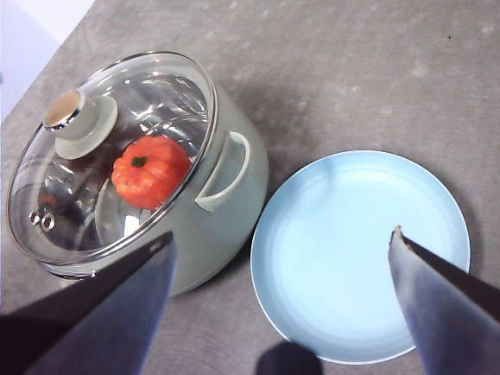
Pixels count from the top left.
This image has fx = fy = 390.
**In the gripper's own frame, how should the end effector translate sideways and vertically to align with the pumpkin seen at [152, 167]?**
Left: 13.0 cm / down: 6.9 cm

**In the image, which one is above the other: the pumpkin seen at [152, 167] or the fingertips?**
The pumpkin seen at [152, 167]

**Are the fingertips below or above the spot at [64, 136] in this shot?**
Below

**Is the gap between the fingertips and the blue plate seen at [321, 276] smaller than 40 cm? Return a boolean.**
True

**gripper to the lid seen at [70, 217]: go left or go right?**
Left

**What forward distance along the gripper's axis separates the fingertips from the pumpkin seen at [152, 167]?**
Approx. 24.8 cm

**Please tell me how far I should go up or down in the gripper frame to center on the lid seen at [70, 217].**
Down: 12.5 cm

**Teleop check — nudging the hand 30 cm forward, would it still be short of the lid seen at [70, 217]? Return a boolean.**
False

